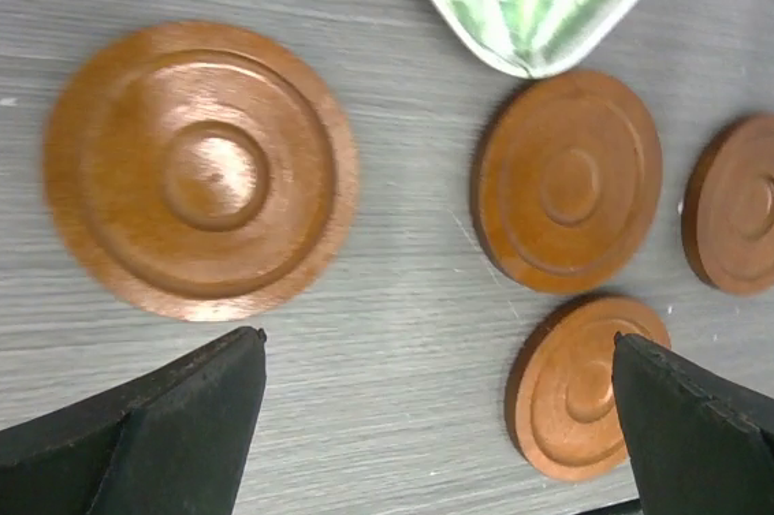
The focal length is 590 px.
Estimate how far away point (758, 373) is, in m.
0.406
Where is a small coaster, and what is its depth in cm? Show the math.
Pixel: (579, 387)
Opposite edges: (546, 475), (614, 294)
Span in the image = √((614 - 546)² + (475 - 294)²) = 193 px
Real span ≈ 10.7 cm
Distance from the camera = focal length × real span / span in the image = 590 × 10.7 / 193 = 32.7 cm
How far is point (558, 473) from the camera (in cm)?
33.2
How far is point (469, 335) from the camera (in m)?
0.294
